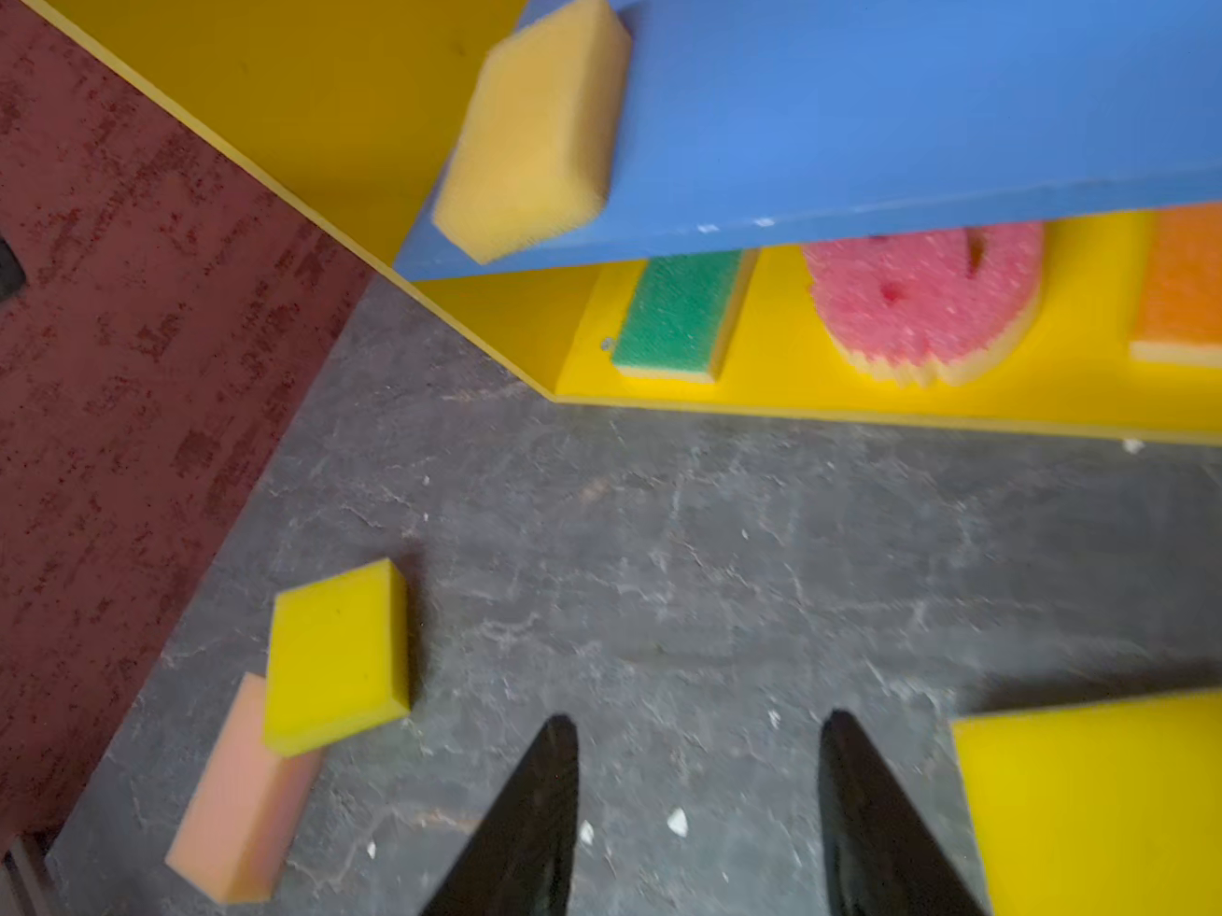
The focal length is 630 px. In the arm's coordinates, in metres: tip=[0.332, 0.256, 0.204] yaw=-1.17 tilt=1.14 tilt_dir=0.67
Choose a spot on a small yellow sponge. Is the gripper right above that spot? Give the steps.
Small yellow sponge: at (340, 691)
Where the gripper would land: (932, 807)
Offset right in the image ≈ -0.302 m
Offset up in the image ≈ 0.059 m
Image right, in the arm's axes = (cos(yaw), sin(yaw)) = (cos(-1.17), sin(-1.17)) = (0.390, -0.921)
Image up, in the arm's axes = (-sin(yaw), cos(yaw)) = (0.921, 0.390)
Move = offset right * image right + offset up * image up = -0.302 * (0.390, -0.921) + 0.059 * (0.921, 0.390) = (-0.063, 0.301) m
Target = tip + move = (0.332, 0.256) + (-0.063, 0.301) = (0.269, 0.557) m
Distance to move = sqrt((-0.063)^2 + 0.301^2) = 0.308 m
Lined up (within 0.02 m)? 0.308 >= 0.02, so no
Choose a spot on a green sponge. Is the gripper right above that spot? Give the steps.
Green sponge: at (689, 289)
Where the gripper would land: (932, 807)
Offset right in the image ≈ -0.076 m
Offset up in the image ≈ 0.241 m
Image right, in the arm's axes = (cos(yaw), sin(yaw)) = (cos(-1.17), sin(-1.17)) = (0.390, -0.921)
Image up, in the arm's axes = (-sin(yaw), cos(yaw)) = (0.921, 0.390)
Move = offset right * image right + offset up * image up = -0.076 * (0.390, -0.921) + 0.241 * (0.921, 0.390) = (0.192, 0.164) m
Target = tip + move = (0.332, 0.256) + (0.192, 0.164) = (0.524, 0.420) m
Distance to move = sqrt(0.192^2 + 0.164^2) = 0.253 m
Lined up (within 0.02 m)? 0.253 >= 0.02, so no
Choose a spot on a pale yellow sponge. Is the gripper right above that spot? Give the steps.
Pale yellow sponge: at (526, 181)
Where the gripper would land: (932, 807)
Offset right in the image ≈ -0.076 m
Offset up in the image ≈ 0.189 m
Image right, in the arm's axes = (cos(yaw), sin(yaw)) = (cos(-1.17), sin(-1.17)) = (0.390, -0.921)
Image up, in the arm's axes = (-sin(yaw), cos(yaw)) = (0.921, 0.390)
Move = offset right * image right + offset up * image up = -0.076 * (0.390, -0.921) + 0.189 * (0.921, 0.390) = (0.144, 0.144) m
Target = tip + move = (0.332, 0.256) + (0.144, 0.144) = (0.476, 0.400) m
Distance to move = sqrt(0.144^2 + 0.144^2) = 0.204 m
Lined up (within 0.02 m)? 0.204 >= 0.02, so no
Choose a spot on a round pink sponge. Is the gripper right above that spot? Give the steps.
Round pink sponge: at (925, 302)
Where the gripper would land: (932, 807)
Offset right in the image ≈ 0.045 m
Offset up in the image ≈ 0.168 m
Image right, in the arm's axes = (cos(yaw), sin(yaw)) = (cos(-1.17), sin(-1.17)) = (0.390, -0.921)
Image up, in the arm's axes = (-sin(yaw), cos(yaw)) = (0.921, 0.390)
Move = offset right * image right + offset up * image up = 0.045 * (0.390, -0.921) + 0.168 * (0.921, 0.390) = (0.172, 0.024) m
Target = tip + move = (0.332, 0.256) + (0.172, 0.024) = (0.504, 0.280) m
Distance to move = sqrt(0.172^2 + 0.024^2) = 0.174 m
Lined up (within 0.02 m)? 0.174 >= 0.02, so no
